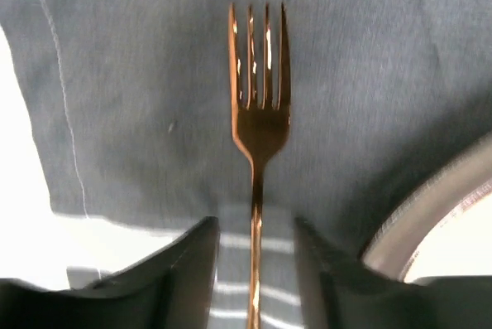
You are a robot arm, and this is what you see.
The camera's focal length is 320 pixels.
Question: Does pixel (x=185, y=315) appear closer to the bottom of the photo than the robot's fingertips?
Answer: yes

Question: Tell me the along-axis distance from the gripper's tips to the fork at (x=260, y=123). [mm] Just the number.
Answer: 16

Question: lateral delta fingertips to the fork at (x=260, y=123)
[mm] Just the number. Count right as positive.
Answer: 3

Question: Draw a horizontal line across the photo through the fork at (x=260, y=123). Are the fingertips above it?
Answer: no

